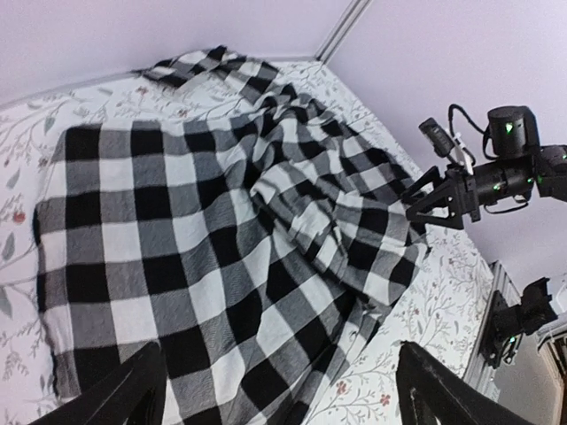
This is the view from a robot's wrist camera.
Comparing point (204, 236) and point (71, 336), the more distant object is point (204, 236).
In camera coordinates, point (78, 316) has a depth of 0.217 m.
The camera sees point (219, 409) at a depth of 0.228 m.
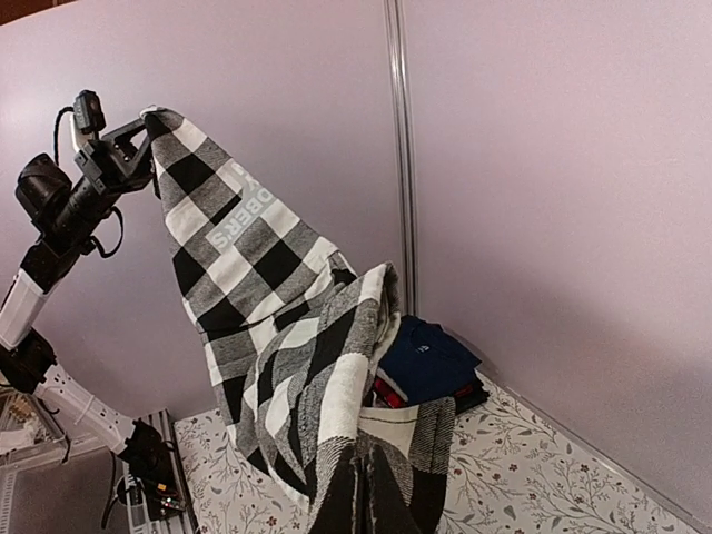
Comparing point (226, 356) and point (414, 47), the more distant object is point (414, 47).
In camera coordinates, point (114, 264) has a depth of 0.658 m.
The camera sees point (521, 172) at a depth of 0.636 m.
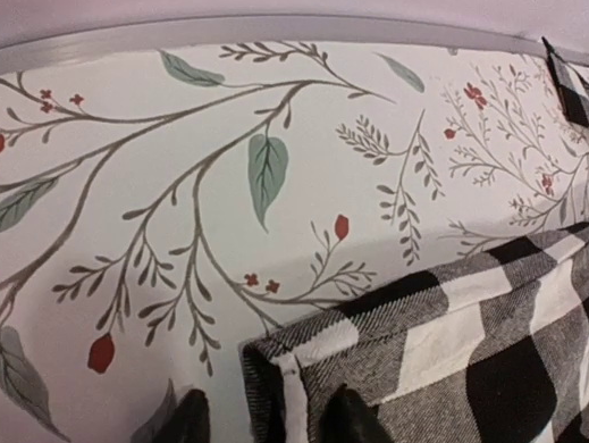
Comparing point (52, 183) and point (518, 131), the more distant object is point (518, 131).
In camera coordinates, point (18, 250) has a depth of 0.088 m.
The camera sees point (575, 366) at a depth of 0.155 m.
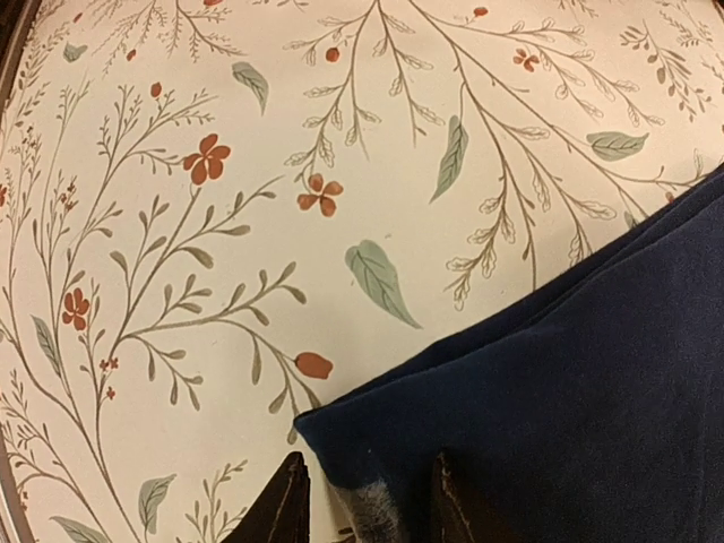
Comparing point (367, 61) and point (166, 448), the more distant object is point (367, 61).
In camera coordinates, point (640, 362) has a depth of 0.090 m.
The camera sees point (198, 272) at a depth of 0.120 m.
